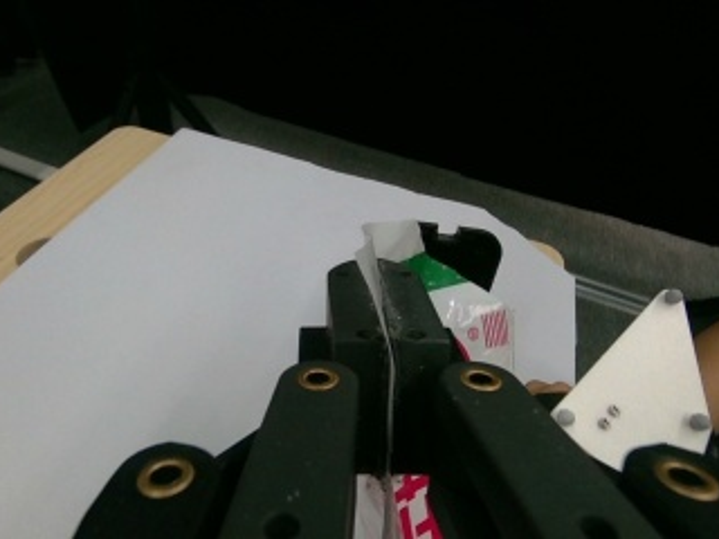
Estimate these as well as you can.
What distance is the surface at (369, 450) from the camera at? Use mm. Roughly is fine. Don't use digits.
Eighty-four millimetres.
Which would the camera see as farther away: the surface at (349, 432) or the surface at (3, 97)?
The surface at (3, 97).
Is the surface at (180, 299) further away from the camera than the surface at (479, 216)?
No.
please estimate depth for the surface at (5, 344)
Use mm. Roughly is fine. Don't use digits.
Three hundred eighty millimetres.
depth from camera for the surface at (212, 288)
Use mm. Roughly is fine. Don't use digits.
Four hundred forty-nine millimetres.
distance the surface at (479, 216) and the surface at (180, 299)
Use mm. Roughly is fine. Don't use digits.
Three hundred forty-two millimetres.
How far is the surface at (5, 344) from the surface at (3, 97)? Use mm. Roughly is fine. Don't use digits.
Two thousand sixty-six millimetres.
